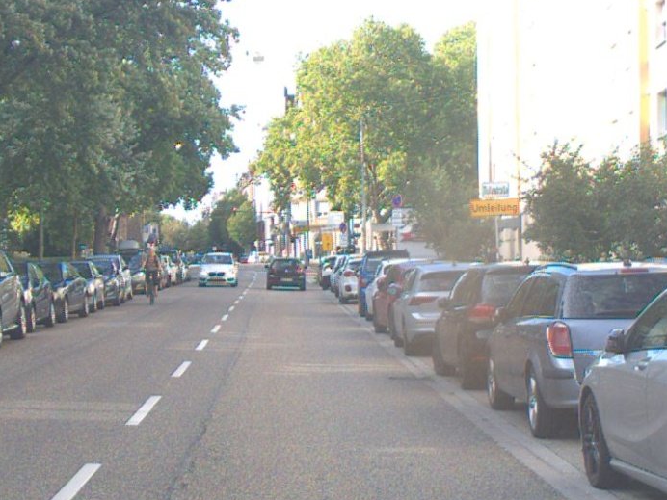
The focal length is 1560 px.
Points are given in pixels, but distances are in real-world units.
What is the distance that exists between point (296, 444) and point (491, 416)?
9.92 ft

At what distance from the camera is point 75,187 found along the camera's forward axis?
6753 cm

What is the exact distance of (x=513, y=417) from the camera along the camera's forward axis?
611 inches

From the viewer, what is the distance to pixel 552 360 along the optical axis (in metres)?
13.4

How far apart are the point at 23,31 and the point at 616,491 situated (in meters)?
34.9

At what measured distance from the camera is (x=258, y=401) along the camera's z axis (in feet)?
56.4

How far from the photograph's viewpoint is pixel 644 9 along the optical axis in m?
53.4

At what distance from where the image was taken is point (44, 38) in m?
44.6

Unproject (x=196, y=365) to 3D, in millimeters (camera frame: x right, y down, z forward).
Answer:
(-2002, 1612, 22651)

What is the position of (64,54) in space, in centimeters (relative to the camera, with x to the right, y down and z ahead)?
(-785, -545, 4519)

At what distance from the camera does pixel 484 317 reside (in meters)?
18.7

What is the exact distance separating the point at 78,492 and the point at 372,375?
11558 millimetres

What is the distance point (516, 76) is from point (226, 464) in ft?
205

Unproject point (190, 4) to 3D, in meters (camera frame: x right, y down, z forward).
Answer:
(-4.44, -7.26, 48.15)

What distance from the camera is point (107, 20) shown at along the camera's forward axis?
164 ft

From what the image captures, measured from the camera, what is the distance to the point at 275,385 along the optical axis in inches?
763
